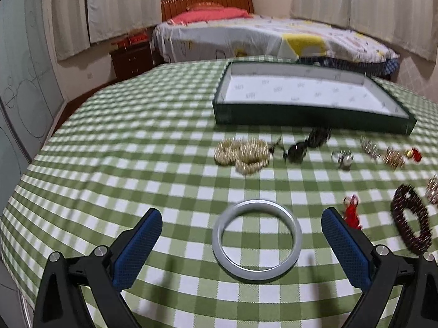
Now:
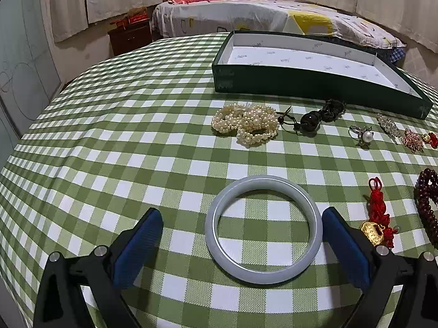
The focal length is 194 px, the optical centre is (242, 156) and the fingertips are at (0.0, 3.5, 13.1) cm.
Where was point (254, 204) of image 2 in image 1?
[249, 221]
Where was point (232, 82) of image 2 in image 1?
[231, 117]
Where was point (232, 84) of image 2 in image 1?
[231, 119]
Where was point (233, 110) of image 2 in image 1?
[232, 144]
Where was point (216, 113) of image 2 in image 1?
[218, 146]
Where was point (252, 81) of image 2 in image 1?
[248, 115]
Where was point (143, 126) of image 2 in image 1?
[156, 157]
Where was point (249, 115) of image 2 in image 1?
[245, 148]
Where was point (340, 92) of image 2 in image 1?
[326, 119]
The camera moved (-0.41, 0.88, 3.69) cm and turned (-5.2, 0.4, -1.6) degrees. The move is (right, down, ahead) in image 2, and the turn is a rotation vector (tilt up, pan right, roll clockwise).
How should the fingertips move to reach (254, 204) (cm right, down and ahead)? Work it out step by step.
Same point in image 1: (249, 221)
Lens distortion: small
With the camera's turn undone = (249, 221) rotated by (5.2, -0.4, 1.6) degrees = (246, 202)
Shift in x = 246 - 254 = -8 px, too small to triangulate
Depth by eye ≈ 12.2 cm
Right of the camera = (x - centre x) · depth / focal length = (254 - 242) · 12.2 / 194 = 0.8 cm
Down from the camera = (y - centre y) · depth / focal length = (204 - 156) · 12.2 / 194 = 3.0 cm
From the fingertips = (right, down, depth) - fingertips = (0.8, 3.0, 12.2) - (0.0, 3.5, 13.1) = (0.8, -0.5, -0.9) cm
Between the fingers? yes
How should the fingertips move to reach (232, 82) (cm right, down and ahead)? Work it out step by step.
Same point in image 1: (231, 117)
Lens distortion: too large to triangulate
Depth by eye ≈ 20.3 cm
Right of the camera ≈ -1.1 cm
Down from the camera ≈ -8.2 cm
From the fingertips = (right, down, depth) - fingertips = (-1.1, -8.2, 20.3) - (0.0, 3.5, 13.1) = (-1.1, -11.7, 7.2) cm
Between the fingers? no
